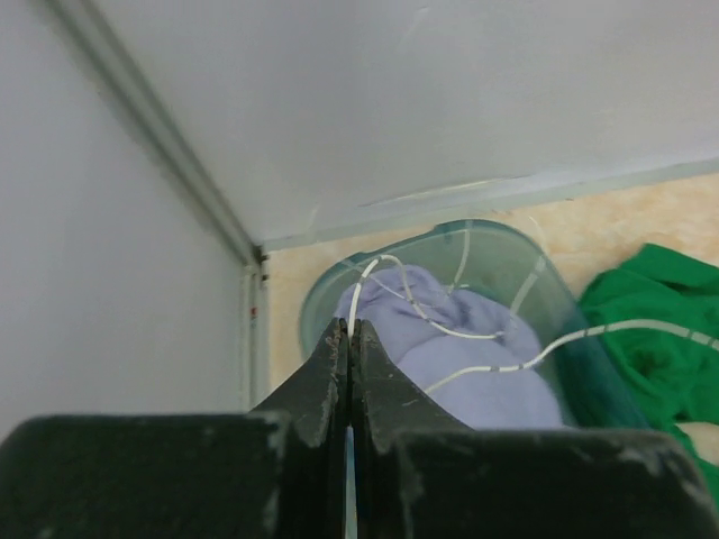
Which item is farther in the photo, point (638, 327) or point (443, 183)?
point (443, 183)

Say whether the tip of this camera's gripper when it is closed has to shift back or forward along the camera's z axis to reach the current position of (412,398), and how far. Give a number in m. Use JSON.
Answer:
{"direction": "back", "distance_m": 0.062}

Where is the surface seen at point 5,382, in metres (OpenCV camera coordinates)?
(-0.195, 0.062, 0.260)

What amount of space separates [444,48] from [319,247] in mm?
286

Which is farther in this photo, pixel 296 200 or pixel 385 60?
pixel 296 200

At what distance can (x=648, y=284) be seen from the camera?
455 millimetres

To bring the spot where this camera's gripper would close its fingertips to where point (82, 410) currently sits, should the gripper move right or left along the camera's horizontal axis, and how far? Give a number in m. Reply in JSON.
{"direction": "left", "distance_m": 0.182}

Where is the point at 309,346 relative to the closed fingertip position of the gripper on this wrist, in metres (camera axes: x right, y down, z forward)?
(-0.046, 0.055, 0.319)

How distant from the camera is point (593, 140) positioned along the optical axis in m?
0.569

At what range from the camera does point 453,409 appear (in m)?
0.407

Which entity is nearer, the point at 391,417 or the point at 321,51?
the point at 391,417

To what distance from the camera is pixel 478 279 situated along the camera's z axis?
526 millimetres

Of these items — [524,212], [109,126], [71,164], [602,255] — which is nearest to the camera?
[71,164]

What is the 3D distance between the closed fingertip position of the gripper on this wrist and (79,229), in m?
0.280

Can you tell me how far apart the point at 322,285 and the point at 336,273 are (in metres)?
0.019

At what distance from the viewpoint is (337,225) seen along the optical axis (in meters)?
0.642

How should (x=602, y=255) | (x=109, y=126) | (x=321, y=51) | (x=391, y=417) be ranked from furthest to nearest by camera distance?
1. (x=602, y=255)
2. (x=321, y=51)
3. (x=109, y=126)
4. (x=391, y=417)

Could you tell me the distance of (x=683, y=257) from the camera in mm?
495

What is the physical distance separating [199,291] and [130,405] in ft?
0.566

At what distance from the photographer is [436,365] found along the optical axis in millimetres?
424

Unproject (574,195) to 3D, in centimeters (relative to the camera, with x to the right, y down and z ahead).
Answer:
(26.2, -8.9, 59.3)

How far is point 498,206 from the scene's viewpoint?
0.605 metres

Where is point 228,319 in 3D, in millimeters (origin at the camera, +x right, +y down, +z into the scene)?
(-159, 61, 586)

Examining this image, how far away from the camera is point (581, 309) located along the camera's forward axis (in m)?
0.462

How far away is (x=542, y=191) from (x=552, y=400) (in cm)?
27.6

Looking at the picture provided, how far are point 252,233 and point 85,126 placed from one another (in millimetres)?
293

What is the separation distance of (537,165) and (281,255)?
34.2 centimetres
